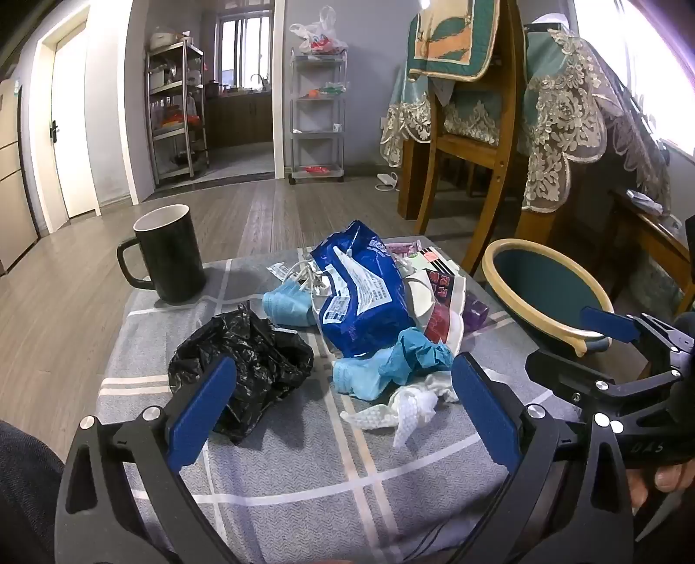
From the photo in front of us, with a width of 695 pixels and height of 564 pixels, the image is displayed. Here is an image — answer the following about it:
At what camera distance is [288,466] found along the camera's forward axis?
0.552ft

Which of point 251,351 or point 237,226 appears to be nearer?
point 251,351

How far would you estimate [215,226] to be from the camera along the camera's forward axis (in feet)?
3.54

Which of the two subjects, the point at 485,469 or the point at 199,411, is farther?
the point at 485,469

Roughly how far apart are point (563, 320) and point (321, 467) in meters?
0.51

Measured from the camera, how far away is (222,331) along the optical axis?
0.748 ft

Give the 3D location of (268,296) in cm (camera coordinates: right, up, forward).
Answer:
(-8.3, -1.3, 28.1)

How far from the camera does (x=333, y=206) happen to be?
125.1 centimetres

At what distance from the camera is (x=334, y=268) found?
0.32 m

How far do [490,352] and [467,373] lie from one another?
208 millimetres

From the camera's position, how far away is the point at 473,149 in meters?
0.59

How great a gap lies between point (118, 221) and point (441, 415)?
78.18 inches

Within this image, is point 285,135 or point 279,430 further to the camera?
point 285,135

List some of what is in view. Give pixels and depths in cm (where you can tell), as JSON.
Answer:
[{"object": "black bag", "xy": [248, 360], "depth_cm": 21.2}, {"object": "white door", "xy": [72, 130]}, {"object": "white trolley", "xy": [317, 117], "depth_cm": 148.8}, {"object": "black mug", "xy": [170, 256], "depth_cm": 27.6}, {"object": "bright window", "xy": [243, 48]}, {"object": "metal shelf rack", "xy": [176, 109], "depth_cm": 164.3}]

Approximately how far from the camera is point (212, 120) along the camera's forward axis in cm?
264.2

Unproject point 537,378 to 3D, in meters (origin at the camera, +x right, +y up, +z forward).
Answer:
(0.101, -0.049, 0.107)

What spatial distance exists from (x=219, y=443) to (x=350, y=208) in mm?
1161

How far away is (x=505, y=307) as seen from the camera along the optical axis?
32.1cm
